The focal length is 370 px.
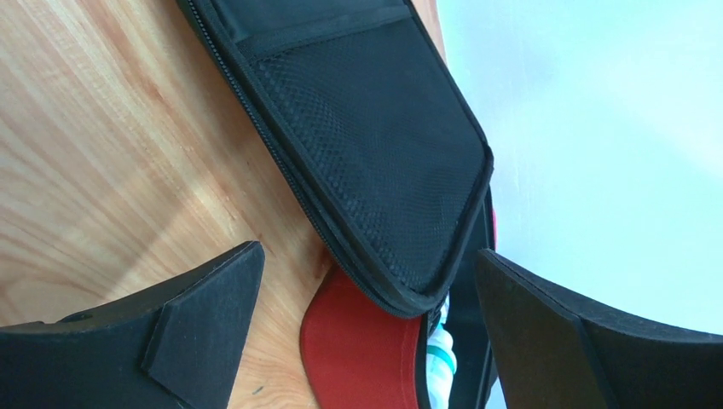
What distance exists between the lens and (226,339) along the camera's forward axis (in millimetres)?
114

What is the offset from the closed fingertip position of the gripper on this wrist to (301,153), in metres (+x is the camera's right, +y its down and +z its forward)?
(-0.028, -0.042, 0.012)

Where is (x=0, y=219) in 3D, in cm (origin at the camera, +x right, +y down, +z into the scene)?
(-11.4, 0.3, 11.3)

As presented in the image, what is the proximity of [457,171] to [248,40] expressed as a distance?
0.594 feet

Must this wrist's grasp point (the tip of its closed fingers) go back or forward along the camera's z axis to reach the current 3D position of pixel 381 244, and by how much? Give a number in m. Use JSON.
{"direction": "forward", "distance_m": 0.038}

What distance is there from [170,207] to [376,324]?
13.2 centimetres

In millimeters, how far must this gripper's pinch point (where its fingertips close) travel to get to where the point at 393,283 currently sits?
40

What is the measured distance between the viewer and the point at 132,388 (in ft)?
0.230

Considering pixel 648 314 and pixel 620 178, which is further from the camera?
pixel 648 314

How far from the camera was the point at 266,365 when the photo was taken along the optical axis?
0.218m

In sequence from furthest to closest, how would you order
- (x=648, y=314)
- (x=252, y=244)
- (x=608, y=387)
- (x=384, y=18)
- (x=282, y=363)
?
1. (x=648, y=314)
2. (x=384, y=18)
3. (x=282, y=363)
4. (x=252, y=244)
5. (x=608, y=387)

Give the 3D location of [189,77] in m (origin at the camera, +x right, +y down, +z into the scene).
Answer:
(-0.083, -0.061, 0.170)

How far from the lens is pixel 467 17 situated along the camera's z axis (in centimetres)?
53.1

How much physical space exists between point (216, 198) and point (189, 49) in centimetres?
7.1

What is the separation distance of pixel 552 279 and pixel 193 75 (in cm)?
87.8

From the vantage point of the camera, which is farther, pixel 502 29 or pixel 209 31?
pixel 502 29

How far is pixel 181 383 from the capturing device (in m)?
0.087

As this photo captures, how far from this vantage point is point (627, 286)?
0.784 m

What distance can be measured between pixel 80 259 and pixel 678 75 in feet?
2.194

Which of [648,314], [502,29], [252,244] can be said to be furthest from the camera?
[648,314]

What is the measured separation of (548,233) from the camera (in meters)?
0.759

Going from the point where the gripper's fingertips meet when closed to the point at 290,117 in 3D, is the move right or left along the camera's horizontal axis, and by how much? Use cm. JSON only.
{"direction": "left", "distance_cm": 3.5}

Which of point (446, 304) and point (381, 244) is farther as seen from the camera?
point (446, 304)

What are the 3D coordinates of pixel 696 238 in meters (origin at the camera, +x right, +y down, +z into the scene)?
(0.585, 0.053, 0.649)

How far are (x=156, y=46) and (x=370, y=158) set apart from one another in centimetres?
11.2

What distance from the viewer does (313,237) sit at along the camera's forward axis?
258 millimetres

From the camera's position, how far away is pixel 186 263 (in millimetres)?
170
